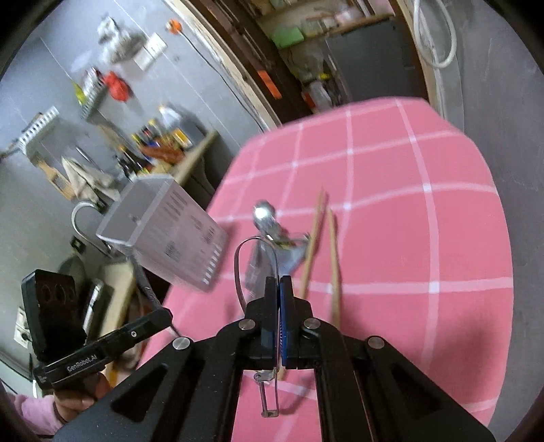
- Please give distance of the basket located at (170, 238) from pixel (373, 318). Don't use digits.
- twenty-four centimetres
- Now find how far pixel (253, 87) is from pixel (154, 189). Don't use digits.
- sixty-four centimetres
- How far away from the viewer does pixel (154, 189) sit? Don't use digits.
- twenty-eight centimetres
- Give the depth of the basket located at (170, 238) relative to the camera. Don't use digits.
- twenty-four centimetres
